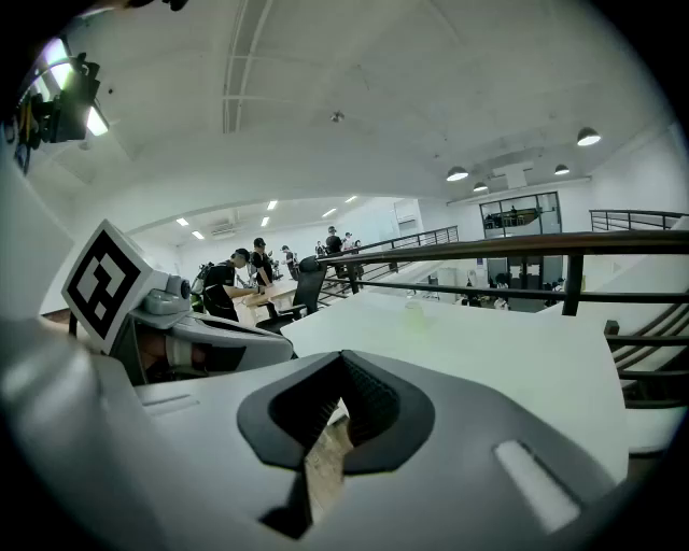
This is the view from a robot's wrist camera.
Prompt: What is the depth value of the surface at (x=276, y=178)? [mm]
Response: approximately 2288mm

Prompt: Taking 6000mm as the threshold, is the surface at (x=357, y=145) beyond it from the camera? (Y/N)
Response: N

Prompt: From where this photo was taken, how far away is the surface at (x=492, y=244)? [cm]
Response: approximately 52cm

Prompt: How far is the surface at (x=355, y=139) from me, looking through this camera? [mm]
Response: approximately 2611mm

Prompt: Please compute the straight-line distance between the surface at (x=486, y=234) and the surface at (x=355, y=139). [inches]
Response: approximately 239in

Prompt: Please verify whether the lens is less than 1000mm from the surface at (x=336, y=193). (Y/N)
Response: N

